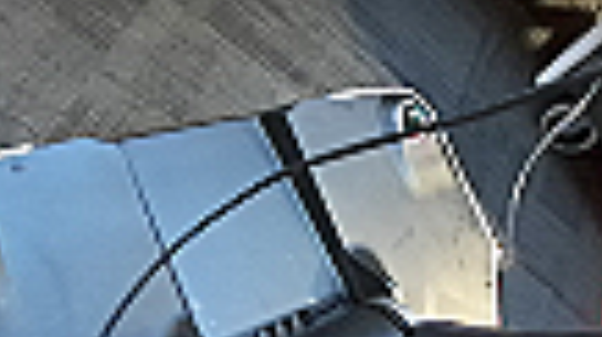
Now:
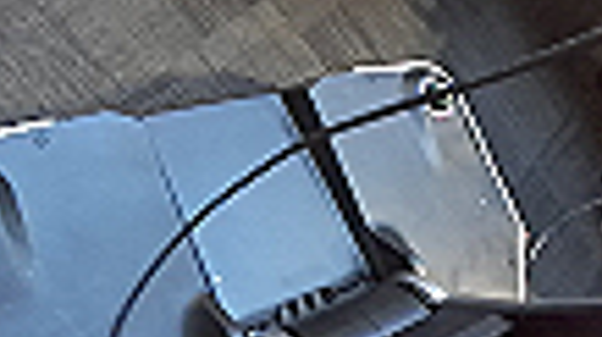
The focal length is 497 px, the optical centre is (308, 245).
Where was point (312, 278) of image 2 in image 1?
[290, 301]
